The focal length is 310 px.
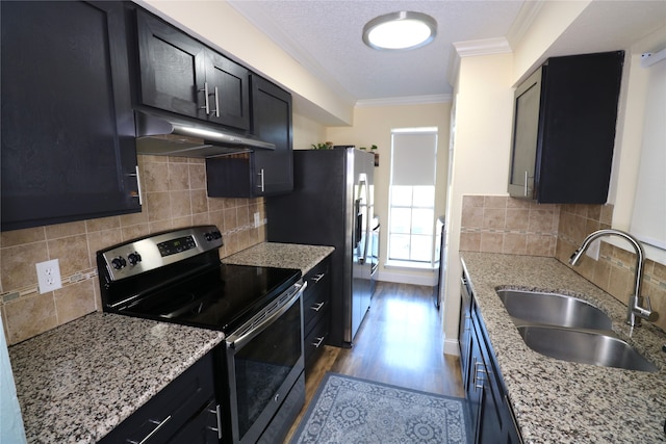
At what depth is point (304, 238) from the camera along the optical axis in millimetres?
2725

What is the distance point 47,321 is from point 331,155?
1.98 m

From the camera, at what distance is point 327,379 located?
235 cm

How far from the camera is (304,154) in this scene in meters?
2.64

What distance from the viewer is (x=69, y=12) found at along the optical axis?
3.16ft

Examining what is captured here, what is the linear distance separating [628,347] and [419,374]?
1.48m

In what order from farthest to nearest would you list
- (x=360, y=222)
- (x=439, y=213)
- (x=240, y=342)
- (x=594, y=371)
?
(x=439, y=213), (x=360, y=222), (x=240, y=342), (x=594, y=371)

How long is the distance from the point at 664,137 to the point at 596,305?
0.79m

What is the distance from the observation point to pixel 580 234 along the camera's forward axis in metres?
1.93

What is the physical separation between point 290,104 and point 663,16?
2052 millimetres

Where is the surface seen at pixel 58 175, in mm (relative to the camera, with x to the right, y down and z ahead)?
(-835, -143, 952)

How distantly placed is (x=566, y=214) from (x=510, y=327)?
133cm

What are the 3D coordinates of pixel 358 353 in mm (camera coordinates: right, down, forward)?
(220, 1132, 2699)

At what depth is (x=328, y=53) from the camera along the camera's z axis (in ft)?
7.86

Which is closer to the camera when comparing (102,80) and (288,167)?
(102,80)

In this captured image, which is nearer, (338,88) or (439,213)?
(338,88)

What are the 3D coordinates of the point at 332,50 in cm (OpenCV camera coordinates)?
(0, -129, 234)

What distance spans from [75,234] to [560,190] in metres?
2.39

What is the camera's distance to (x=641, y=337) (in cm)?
119

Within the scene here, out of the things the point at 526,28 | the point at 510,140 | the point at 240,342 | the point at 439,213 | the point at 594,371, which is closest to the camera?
the point at 594,371

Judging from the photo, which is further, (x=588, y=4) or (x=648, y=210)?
(x=648, y=210)

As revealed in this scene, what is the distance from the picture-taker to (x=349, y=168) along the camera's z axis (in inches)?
101

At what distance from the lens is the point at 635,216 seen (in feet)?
4.71
